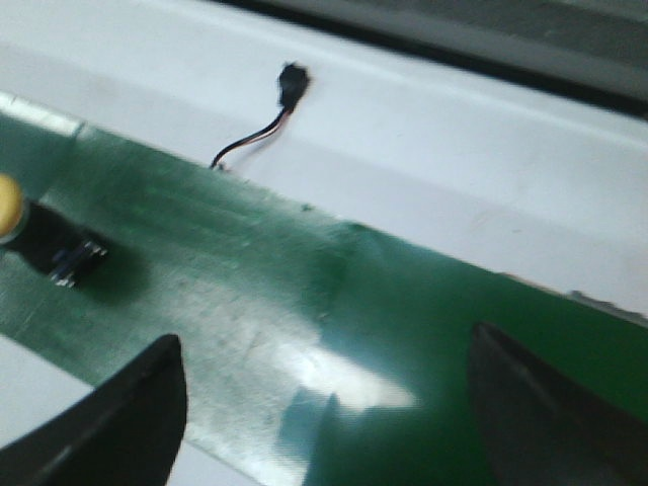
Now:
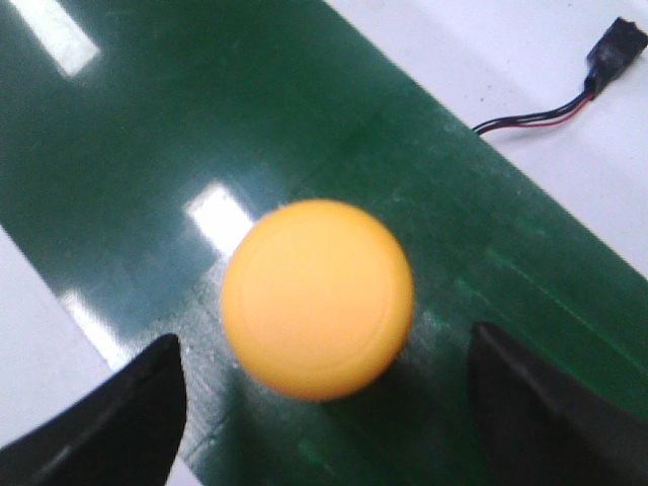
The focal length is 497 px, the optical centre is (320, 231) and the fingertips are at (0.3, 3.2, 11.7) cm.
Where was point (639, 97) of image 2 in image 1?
[318, 102]
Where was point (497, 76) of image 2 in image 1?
[215, 116]
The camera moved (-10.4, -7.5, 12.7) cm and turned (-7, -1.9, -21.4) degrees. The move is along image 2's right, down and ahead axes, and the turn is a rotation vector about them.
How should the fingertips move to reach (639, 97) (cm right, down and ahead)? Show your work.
Match in image 1: (318, 102)
Lens distortion: small
Without the rotation = (318, 102) rotated by (7, 1.9, 21.4) degrees = (395, 48)
Shift in x = 395 - 639 = -244 px
Pixels from centre = 395 - 320 = 75 px
Depth = (focal length * move right - pixels from centre * move ahead) / shift = (497 * (-10.4) - 75 * 12.7) / (-244) = (-5168.8 - 952.5) / (-244) = -6121.3 / (-244) = 25.1 cm
Right of the camera: about 15.9 cm
Down from the camera: about -6.7 cm
From the fingertips = (right, down, depth) - fingertips = (15.9, -6.7, 25.1) - (0.3, 3.2, 11.7) = (15.6, -9.9, 13.4) cm
Between the fingers? no
